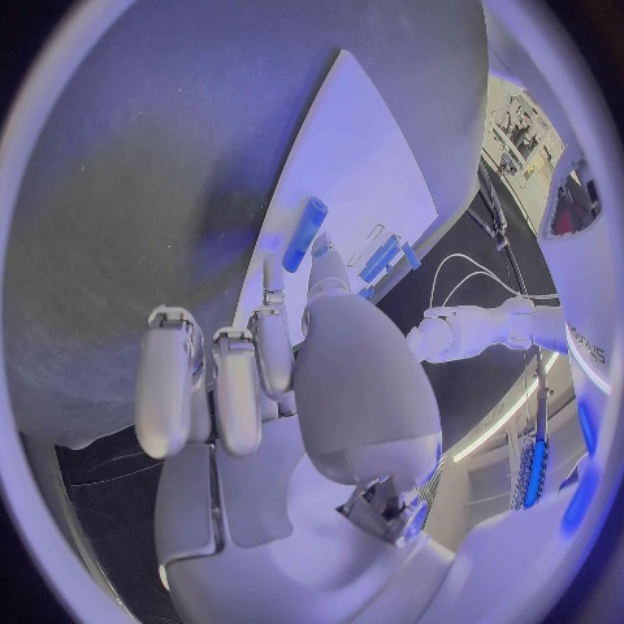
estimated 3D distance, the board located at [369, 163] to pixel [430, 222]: 32.4 cm
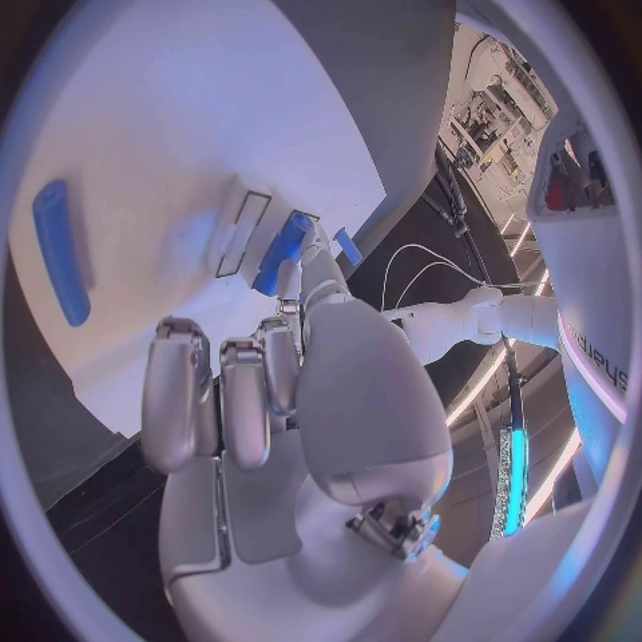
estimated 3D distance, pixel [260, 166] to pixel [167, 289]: 8.5 cm
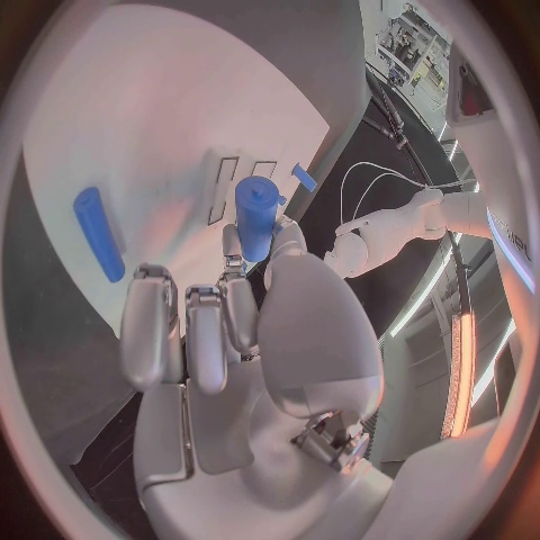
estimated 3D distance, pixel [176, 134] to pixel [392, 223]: 42.0 cm
